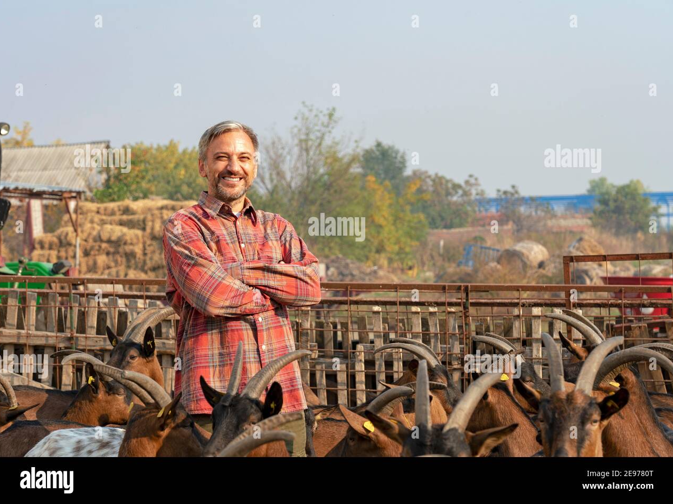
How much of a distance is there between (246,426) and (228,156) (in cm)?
119

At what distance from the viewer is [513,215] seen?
152 ft

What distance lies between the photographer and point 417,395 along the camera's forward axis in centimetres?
321

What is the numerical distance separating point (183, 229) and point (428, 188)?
57.6 meters

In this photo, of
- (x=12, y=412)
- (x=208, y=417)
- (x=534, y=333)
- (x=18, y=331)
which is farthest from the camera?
(x=18, y=331)

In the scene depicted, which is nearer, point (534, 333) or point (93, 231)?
point (534, 333)

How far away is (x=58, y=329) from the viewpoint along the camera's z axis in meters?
9.27

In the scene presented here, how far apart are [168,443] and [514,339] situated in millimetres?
4343

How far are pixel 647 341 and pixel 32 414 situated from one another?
602 cm

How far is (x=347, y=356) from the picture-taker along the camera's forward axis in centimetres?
808

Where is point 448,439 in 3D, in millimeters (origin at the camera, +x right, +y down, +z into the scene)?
(452, 758, 3084)

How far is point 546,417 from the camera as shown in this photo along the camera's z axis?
3521 mm

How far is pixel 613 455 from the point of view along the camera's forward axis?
14.1 ft

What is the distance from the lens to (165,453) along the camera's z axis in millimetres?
3838

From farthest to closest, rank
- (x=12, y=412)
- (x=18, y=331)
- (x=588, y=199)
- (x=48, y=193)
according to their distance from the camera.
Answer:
1. (x=588, y=199)
2. (x=48, y=193)
3. (x=18, y=331)
4. (x=12, y=412)

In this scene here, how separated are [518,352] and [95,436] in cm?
362

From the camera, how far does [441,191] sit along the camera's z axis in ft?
190

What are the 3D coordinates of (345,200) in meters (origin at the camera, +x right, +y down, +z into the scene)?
(0.41, -2.38, 34.97)

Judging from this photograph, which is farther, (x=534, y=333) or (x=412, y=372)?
(x=534, y=333)

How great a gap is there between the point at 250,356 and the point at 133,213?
19.4 meters

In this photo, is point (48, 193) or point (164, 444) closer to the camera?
point (164, 444)

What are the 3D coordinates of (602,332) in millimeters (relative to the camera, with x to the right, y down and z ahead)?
(2770, 844, 7948)

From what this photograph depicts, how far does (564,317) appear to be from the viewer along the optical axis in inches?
227
